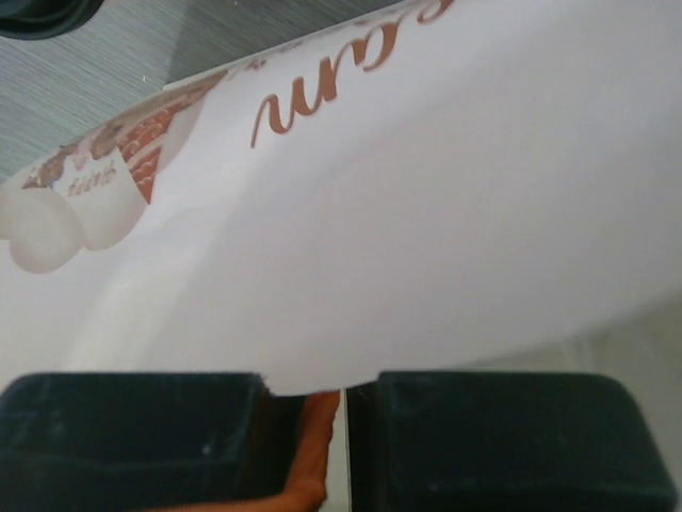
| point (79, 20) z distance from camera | 6.6 in |
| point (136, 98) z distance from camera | 11.6 in |
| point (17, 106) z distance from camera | 12.2 in |
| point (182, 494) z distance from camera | 1.2 in |
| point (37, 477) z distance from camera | 1.1 in |
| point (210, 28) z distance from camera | 10.3 in |
